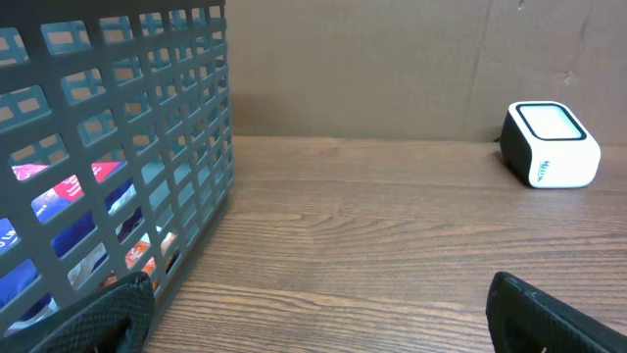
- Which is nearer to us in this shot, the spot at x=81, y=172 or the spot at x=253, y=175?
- the spot at x=81, y=172
